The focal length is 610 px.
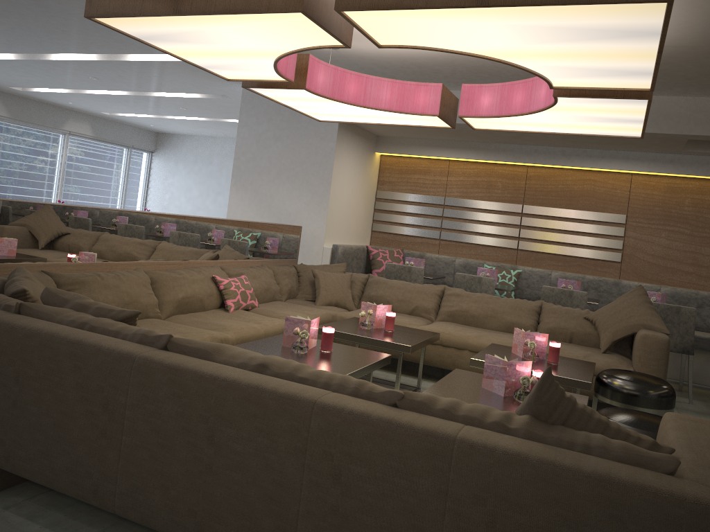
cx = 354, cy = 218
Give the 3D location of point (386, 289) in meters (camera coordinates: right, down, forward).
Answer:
(0.27, 0.60, 5.19)

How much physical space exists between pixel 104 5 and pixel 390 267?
3717mm

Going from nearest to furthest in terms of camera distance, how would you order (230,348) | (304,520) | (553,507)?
(553,507) < (304,520) < (230,348)

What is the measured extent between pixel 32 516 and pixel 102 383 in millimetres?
582

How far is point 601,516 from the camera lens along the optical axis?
4.38 ft

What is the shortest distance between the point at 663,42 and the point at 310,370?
5.61 feet

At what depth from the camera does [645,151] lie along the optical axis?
620 cm

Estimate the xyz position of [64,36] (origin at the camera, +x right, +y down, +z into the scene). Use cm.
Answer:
(-271, -169, 572)

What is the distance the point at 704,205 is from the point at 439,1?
521 cm

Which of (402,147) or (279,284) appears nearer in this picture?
(279,284)

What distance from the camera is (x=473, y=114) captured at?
13.3ft

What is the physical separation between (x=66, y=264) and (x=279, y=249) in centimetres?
233

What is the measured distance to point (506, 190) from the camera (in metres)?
6.97

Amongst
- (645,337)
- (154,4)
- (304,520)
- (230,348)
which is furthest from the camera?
(645,337)

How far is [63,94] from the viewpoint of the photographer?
9343mm

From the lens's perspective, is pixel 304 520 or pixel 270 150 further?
pixel 270 150

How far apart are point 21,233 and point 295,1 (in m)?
1.92

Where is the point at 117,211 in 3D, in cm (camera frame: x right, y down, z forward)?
(-145, -4, 375)

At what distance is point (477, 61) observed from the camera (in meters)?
4.88

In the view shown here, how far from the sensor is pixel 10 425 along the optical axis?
2.05 metres

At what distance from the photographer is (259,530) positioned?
1.66 m

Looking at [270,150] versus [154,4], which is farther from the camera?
[270,150]

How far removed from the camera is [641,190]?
642 cm
